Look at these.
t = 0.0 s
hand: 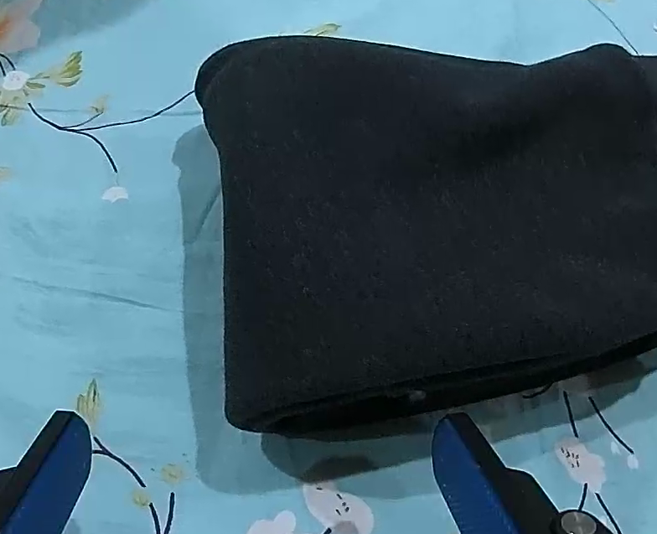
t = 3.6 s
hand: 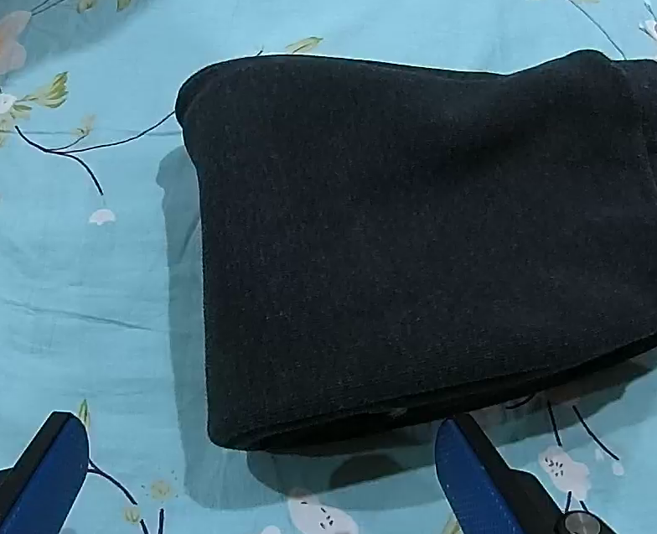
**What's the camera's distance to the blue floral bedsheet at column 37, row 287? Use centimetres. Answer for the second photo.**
21.1

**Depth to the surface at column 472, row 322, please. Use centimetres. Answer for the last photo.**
15.0

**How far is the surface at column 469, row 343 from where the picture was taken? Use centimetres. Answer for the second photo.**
14.6

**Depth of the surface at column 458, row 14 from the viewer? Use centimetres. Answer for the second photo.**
32.7

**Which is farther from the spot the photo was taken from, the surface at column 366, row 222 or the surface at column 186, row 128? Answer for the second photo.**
surface at column 186, row 128

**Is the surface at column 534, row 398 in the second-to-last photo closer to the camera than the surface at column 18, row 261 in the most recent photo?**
Yes

